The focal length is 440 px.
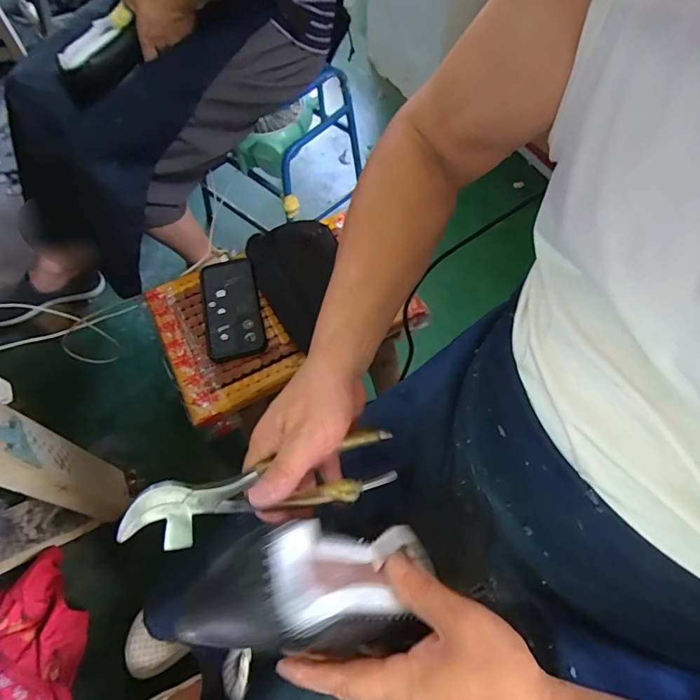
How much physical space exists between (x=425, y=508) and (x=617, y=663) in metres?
0.173

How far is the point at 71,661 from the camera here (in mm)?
824

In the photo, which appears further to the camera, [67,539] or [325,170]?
[325,170]

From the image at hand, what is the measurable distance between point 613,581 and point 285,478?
8.90 inches

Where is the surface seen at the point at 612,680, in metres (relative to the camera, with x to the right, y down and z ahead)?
(0.189, 0.238, 0.318)

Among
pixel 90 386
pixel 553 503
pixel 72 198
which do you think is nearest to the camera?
pixel 553 503

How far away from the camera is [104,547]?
92.5cm

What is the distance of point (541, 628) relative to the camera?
1.146 ft

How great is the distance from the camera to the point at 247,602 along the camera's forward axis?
229 mm

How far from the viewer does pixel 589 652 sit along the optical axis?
328 mm

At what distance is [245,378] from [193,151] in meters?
0.534

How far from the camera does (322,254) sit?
2.165ft

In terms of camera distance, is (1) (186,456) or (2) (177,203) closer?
(2) (177,203)

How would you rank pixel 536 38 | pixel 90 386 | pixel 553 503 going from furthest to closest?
pixel 90 386, pixel 553 503, pixel 536 38

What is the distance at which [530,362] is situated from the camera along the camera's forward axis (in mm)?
295

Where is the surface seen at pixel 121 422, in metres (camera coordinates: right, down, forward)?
(-0.551, 0.175, 1.064)

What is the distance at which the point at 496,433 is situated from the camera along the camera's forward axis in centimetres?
33.5

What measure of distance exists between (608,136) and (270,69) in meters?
0.787

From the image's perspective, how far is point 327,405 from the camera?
307 millimetres

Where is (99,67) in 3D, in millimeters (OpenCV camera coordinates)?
(-435, -491, 768)

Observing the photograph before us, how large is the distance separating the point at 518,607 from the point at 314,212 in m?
1.328

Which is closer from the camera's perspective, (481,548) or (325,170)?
(481,548)

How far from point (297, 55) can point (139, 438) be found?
0.898m
